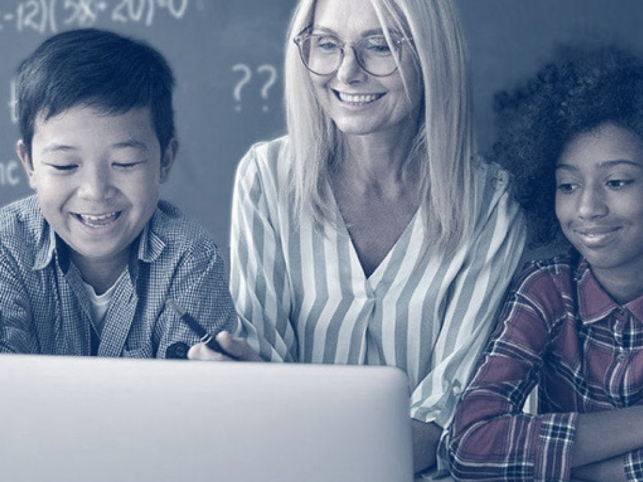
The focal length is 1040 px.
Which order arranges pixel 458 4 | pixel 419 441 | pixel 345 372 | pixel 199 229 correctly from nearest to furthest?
pixel 345 372, pixel 419 441, pixel 199 229, pixel 458 4

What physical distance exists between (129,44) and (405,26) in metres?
0.44

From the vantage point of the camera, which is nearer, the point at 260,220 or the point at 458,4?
the point at 260,220

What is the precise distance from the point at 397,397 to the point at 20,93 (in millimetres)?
1047

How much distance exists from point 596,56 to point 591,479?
2.38 feet

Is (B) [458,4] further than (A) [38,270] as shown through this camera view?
Yes

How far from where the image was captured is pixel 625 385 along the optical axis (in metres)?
1.48

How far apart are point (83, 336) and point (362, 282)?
0.43 m

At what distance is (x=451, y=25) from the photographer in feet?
5.22

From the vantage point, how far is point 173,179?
258cm

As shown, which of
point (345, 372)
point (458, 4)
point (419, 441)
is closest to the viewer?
point (345, 372)

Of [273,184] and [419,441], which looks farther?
[273,184]

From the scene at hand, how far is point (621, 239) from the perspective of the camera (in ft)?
4.84

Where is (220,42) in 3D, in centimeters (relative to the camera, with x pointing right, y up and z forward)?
(-24, 48, 251)

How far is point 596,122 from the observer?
5.05 ft

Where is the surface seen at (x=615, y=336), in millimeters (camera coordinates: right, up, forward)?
(426, -138, 1497)

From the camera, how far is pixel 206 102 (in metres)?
2.54

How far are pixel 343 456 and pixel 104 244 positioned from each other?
87 cm

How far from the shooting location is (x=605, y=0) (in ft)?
7.07

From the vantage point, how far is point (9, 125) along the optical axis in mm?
2756

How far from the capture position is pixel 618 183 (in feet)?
4.89

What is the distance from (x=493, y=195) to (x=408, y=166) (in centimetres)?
14

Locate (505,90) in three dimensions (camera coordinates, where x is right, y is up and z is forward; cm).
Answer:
(37, 31, 210)
